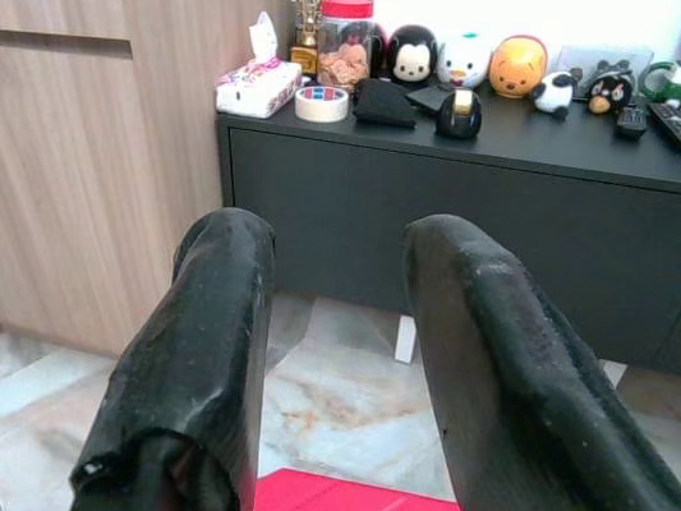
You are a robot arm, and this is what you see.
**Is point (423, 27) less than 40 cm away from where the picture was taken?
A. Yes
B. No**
B. No

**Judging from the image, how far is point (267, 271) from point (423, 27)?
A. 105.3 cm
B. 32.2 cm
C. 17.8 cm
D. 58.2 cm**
A. 105.3 cm

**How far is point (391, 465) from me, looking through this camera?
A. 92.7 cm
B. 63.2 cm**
A. 92.7 cm

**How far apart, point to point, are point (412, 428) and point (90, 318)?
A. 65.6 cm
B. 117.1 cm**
A. 65.6 cm

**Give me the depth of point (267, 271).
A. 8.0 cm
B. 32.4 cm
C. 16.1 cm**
A. 8.0 cm

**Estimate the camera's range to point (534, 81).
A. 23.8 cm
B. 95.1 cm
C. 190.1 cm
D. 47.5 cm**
B. 95.1 cm

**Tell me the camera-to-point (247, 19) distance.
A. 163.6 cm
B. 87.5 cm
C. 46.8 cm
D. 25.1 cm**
B. 87.5 cm

